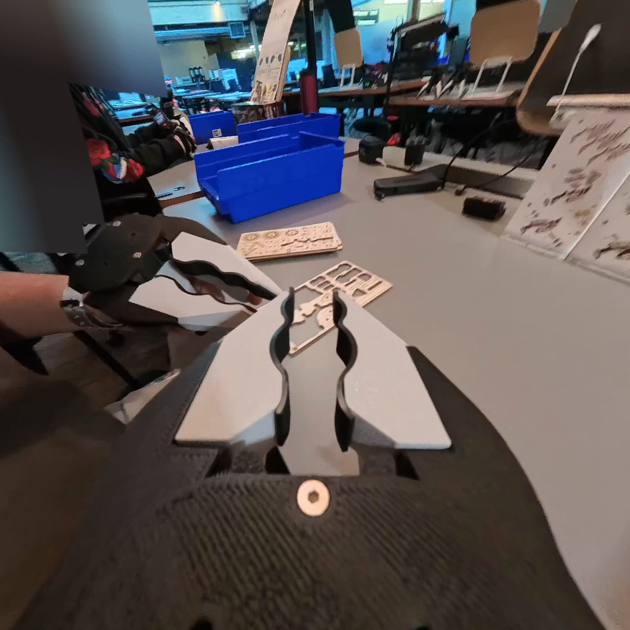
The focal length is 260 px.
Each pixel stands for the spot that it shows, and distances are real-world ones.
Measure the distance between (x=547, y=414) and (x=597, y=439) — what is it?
3.0cm

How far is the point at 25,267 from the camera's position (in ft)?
6.232

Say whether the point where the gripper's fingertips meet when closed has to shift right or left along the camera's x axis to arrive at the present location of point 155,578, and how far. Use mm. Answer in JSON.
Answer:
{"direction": "left", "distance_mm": 24}

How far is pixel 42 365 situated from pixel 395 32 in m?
2.462

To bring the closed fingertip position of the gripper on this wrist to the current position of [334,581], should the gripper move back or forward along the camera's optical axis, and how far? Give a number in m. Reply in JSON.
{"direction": "back", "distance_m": 0.112}

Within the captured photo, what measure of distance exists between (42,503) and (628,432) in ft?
1.319

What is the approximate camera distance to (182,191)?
723 mm

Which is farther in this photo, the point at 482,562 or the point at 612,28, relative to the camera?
the point at 612,28

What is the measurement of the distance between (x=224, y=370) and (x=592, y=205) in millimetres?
468

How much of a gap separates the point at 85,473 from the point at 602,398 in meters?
0.401

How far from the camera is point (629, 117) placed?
298mm

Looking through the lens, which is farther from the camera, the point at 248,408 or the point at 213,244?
the point at 213,244

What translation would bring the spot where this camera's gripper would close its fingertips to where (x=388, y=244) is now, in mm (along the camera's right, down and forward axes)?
(119, -98, 273)

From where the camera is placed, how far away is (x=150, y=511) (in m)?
0.048

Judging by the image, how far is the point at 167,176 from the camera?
861mm

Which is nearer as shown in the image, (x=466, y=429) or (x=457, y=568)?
(x=457, y=568)

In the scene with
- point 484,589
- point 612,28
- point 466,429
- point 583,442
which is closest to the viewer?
point 484,589

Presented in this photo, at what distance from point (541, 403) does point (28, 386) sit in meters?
0.420

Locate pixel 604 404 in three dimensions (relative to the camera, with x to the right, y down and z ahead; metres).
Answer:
(0.229, 0.071, 0.209)

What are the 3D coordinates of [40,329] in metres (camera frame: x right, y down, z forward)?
(-0.281, 0.015, 0.271)

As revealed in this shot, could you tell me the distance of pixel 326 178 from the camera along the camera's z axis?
58.2cm

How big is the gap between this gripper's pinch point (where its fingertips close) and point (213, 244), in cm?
9.6

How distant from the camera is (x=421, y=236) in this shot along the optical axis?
434mm

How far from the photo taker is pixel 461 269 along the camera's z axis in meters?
0.358

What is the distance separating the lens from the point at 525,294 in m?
0.310

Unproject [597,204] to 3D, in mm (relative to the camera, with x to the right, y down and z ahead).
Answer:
(344, -135, 322)

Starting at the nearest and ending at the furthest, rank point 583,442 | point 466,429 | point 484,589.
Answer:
point 484,589, point 466,429, point 583,442
